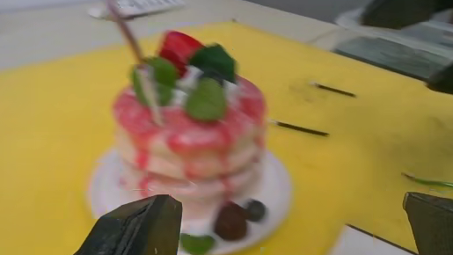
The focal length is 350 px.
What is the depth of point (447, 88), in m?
0.165
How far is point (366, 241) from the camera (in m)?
0.200
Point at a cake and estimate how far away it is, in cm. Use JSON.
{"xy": [200, 156], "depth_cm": 16.6}
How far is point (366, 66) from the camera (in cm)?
45.7
